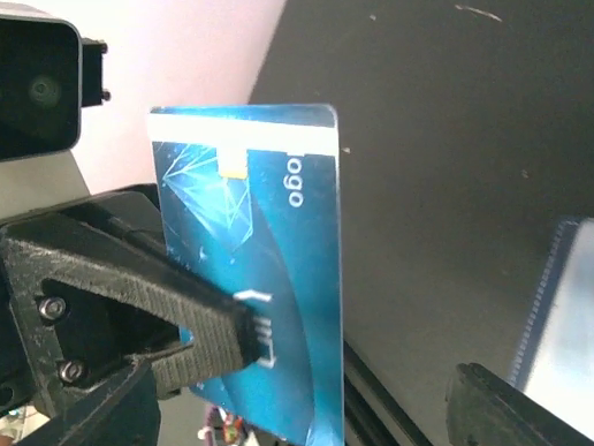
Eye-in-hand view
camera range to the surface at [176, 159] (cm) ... 10.8
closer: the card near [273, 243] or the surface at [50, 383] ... card near [273, 243]
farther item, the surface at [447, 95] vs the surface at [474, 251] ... surface at [447, 95]
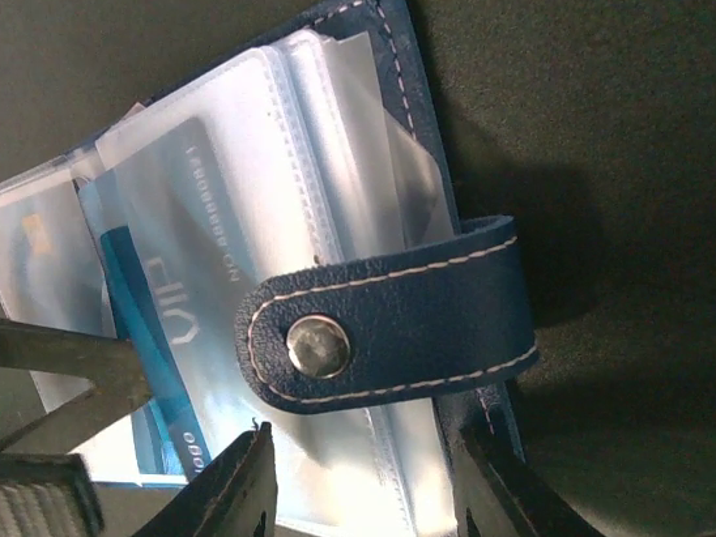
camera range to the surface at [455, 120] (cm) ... 8.4
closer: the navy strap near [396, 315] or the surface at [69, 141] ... navy strap near [396, 315]
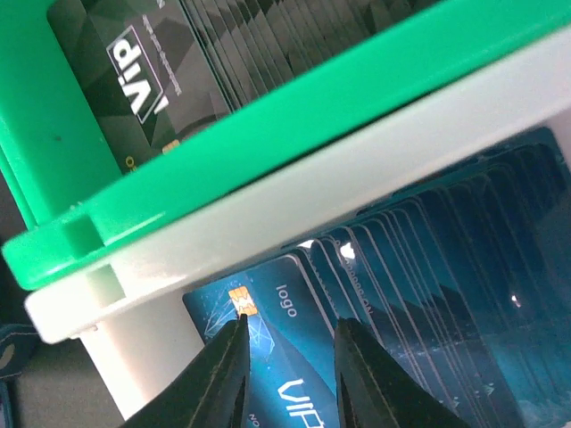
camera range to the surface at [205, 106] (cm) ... 12.2
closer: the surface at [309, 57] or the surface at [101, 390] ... surface at [309, 57]
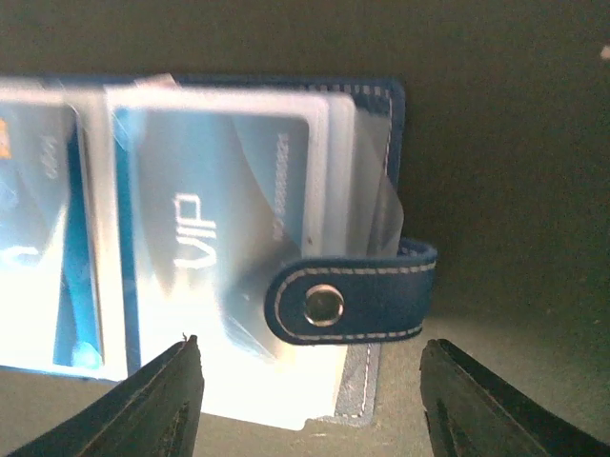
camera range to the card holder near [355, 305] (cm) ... 8.4
